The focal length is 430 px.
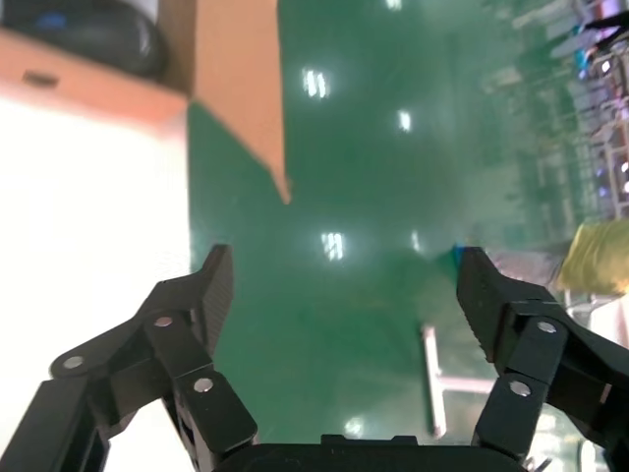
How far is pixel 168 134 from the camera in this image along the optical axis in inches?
12.72

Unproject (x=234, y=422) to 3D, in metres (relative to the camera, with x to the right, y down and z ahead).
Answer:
(-0.015, 0.034, 0.078)

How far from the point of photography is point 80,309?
0.889ft

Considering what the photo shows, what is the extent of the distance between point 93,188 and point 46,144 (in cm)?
3.7

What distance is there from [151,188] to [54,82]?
87mm

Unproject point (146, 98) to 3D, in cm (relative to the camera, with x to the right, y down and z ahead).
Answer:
(-10.9, -8.9, 28.1)

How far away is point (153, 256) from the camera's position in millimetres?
305

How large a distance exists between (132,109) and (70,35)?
2.14 inches

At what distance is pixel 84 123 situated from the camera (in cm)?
28.5

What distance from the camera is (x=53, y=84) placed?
26.4 centimetres

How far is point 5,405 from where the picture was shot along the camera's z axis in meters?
0.240

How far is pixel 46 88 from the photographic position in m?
0.267

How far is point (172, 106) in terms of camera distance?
29.4 centimetres

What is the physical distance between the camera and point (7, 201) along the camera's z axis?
253 mm

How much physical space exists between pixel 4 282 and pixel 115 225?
2.77 inches

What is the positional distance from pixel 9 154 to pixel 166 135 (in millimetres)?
100

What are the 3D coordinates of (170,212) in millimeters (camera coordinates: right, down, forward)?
(-105, -17, 316)

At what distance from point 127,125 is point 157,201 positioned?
56 millimetres
